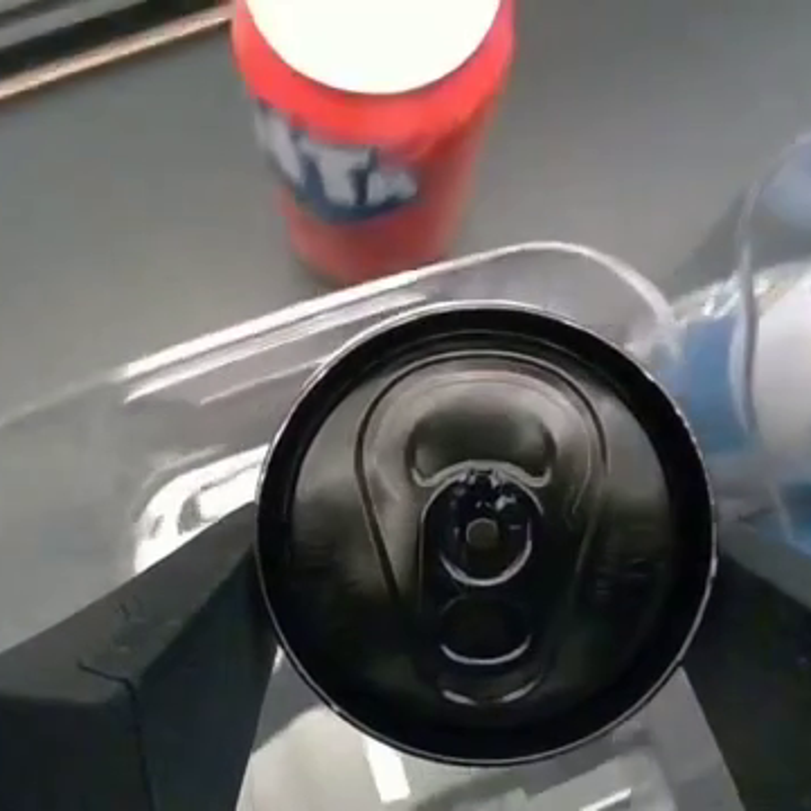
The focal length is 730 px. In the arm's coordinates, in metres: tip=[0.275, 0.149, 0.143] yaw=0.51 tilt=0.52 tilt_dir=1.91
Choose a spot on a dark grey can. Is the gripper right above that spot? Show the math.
Dark grey can: at (487, 519)
Going straight down, the gripper lands at: (472, 539)
Error right in the picture ≈ -0.002 m
Error up in the picture ≈ 0.002 m
Picture right, in the arm's axes = (cos(yaw), sin(yaw)) = (cos(0.51), sin(0.51)) = (0.873, 0.488)
Picture up, in the arm's axes = (-sin(yaw), cos(yaw)) = (-0.488, 0.873)
Move = error right * picture right + error up * picture up = -0.002 * (0.873, 0.488) + 0.002 * (-0.488, 0.873) = (-0.003, 0.001) m
Target = tip + move = (0.275, 0.149) + (-0.003, 0.001) = (0.272, 0.150) m
Distance to move = sqrt((-0.003)^2 + 0.001^2) = 0.003 m
Lined up (within 0.02 m)? 0.003 < 0.02, so yes
